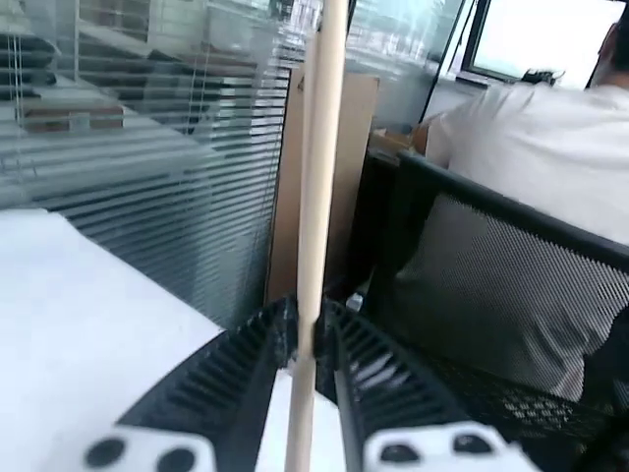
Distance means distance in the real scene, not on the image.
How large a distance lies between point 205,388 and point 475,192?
2.155 ft

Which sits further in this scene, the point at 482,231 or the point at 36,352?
the point at 482,231

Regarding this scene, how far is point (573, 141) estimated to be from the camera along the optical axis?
68.0 centimetres

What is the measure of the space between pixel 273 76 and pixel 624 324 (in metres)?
0.827

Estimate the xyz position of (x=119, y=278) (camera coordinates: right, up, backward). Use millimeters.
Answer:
(-251, -66, -594)

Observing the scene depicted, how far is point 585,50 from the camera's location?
1821 millimetres

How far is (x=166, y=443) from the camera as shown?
75 mm

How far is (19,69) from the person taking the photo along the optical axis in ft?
2.026

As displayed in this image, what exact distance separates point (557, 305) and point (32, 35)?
0.840m

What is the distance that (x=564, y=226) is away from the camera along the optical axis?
62.6 cm

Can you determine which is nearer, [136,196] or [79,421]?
[79,421]

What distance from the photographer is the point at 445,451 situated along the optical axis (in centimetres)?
7.5

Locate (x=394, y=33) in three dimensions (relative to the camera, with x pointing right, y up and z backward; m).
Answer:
(0.283, 0.645, -1.482)

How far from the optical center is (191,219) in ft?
3.210

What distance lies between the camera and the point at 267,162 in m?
1.118

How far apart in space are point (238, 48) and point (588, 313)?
785 mm

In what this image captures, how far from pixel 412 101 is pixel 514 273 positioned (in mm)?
1270

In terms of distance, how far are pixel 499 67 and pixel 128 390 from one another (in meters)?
2.068

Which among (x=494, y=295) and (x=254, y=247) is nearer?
(x=494, y=295)

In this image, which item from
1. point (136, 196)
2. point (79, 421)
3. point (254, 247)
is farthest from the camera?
point (254, 247)

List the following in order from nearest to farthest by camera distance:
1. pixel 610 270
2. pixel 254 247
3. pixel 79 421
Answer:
1. pixel 79 421
2. pixel 610 270
3. pixel 254 247

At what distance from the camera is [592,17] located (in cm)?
177.9

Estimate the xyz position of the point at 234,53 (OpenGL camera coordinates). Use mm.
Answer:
(-152, 359, -916)
